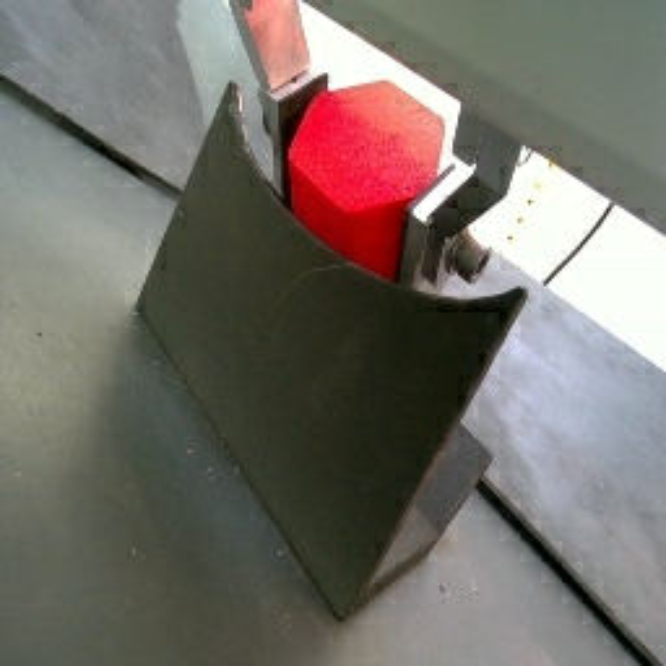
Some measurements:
> Of the spot at [542, 464] and the spot at [94, 440], which lies nearer to the camera?
the spot at [94, 440]
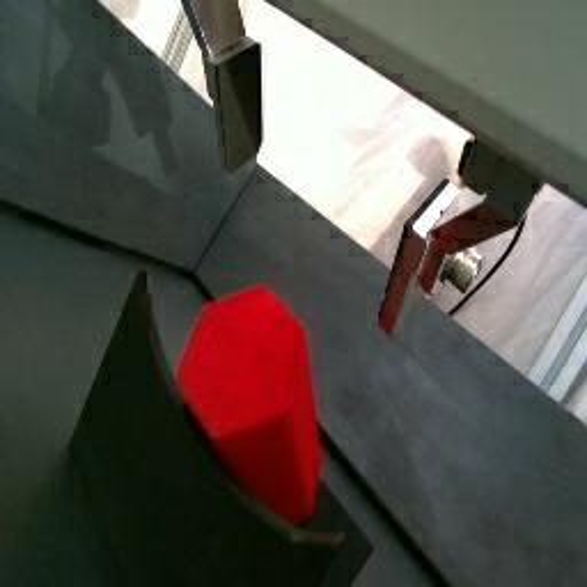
> Of the spot at [381, 290] and the spot at [402, 301], which lies nearer to the camera?
the spot at [402, 301]
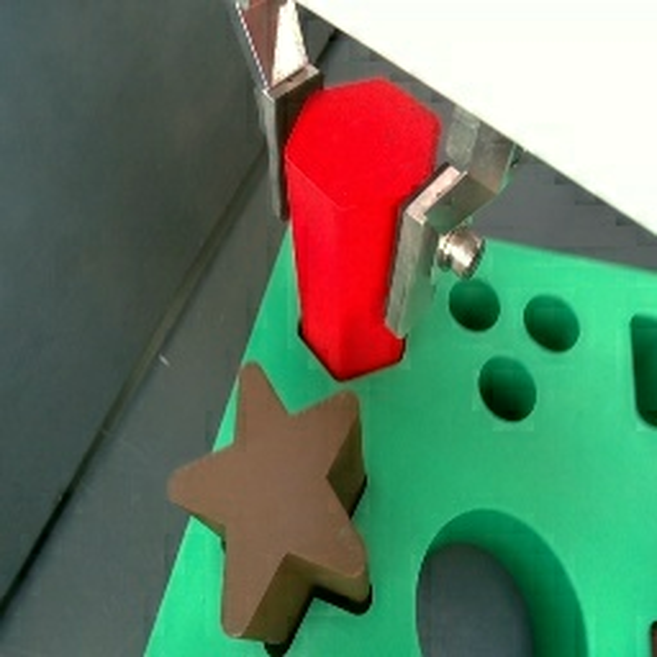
> Of the spot at [537, 414] and the spot at [468, 103], which lies nearer to the camera?
the spot at [468, 103]
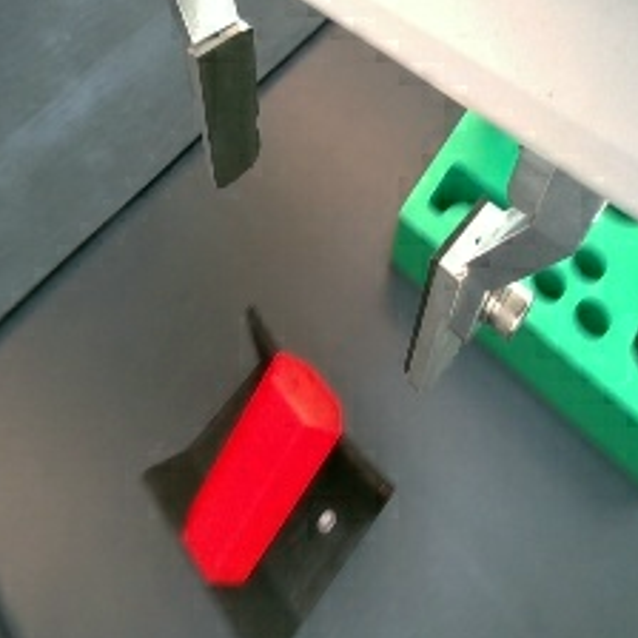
> Of the spot at [129, 417] and the spot at [118, 192], which lies nearer to the camera?
the spot at [129, 417]
